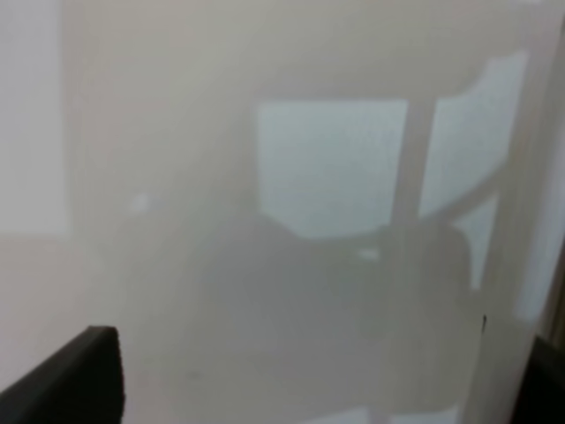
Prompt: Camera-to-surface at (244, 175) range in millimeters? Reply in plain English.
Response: Close to 151 mm.

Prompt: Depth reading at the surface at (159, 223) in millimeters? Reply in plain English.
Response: The surface at (159, 223) sits about 156 mm away.

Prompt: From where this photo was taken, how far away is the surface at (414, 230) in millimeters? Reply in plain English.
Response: The depth is 156 mm.

